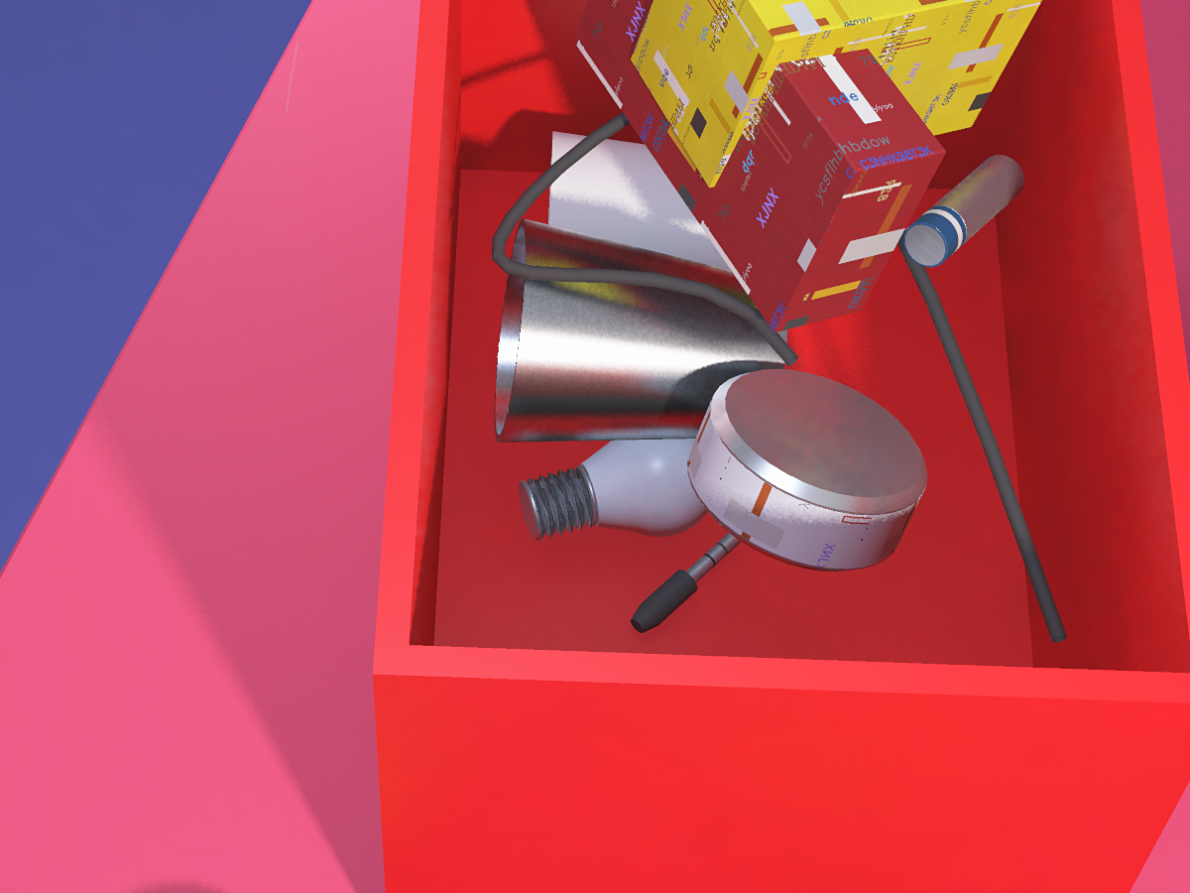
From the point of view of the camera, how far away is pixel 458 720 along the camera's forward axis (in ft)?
2.652

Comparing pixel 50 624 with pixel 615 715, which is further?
pixel 50 624

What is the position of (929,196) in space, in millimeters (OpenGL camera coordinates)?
(150, 112, -1170)

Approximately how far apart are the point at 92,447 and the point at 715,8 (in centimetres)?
33.7

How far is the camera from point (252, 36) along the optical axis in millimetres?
2190

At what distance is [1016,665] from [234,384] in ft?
1.134

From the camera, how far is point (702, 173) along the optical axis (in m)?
0.954

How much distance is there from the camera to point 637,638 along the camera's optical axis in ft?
3.416

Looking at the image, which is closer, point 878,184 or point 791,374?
point 878,184

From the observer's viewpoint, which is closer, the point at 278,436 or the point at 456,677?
the point at 456,677

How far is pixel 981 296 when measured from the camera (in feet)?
3.744

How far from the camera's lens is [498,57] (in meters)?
1.103

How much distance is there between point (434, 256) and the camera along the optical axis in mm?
884

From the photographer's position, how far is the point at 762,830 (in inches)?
34.36

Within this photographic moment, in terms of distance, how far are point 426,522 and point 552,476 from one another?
0.142m

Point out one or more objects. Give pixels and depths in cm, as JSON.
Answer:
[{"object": "box", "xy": [788, 171], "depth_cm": 91.3}]

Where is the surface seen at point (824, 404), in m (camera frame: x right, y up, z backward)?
(0.086, 0.016, -0.976)

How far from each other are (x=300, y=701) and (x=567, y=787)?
20.6 cm
